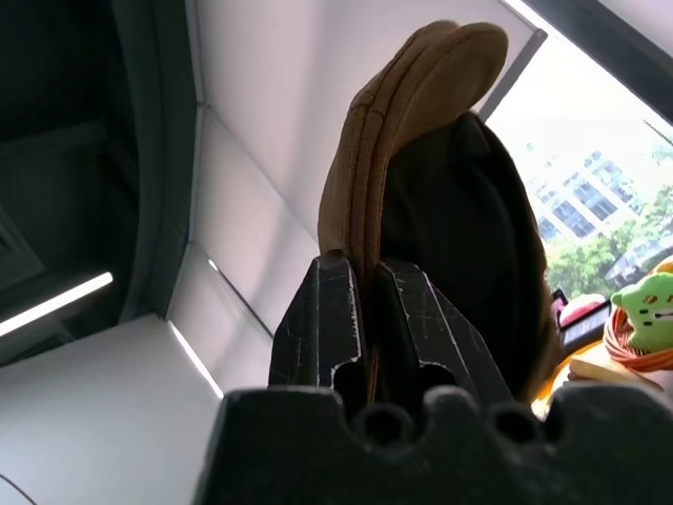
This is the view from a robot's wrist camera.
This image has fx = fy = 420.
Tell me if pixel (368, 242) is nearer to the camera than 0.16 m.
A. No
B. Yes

B. Yes

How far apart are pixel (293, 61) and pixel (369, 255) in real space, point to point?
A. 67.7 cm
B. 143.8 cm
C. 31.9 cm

B. 143.8 cm

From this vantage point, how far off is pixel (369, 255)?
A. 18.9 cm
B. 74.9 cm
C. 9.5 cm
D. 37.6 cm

C. 9.5 cm

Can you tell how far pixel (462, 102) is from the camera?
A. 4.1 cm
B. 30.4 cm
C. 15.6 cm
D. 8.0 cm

C. 15.6 cm

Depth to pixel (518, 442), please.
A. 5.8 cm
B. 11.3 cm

A. 5.8 cm

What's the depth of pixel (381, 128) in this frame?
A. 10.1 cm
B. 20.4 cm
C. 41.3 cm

A. 10.1 cm

